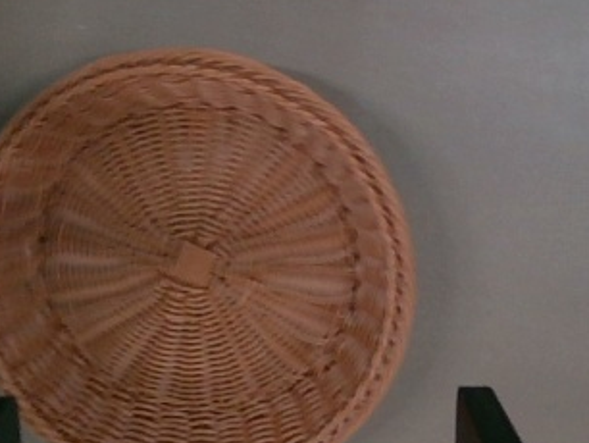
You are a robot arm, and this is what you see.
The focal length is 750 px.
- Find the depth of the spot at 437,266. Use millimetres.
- About 525 mm from the camera.
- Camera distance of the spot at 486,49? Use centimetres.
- The camera is 49 cm from the spot at 486,49.
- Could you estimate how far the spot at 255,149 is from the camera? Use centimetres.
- Looks like 50 cm.
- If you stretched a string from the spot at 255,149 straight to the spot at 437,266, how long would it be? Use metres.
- That's roughly 0.15 m.
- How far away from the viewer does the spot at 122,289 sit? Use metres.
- Estimated at 0.53 m.
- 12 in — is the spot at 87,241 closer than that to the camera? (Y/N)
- N
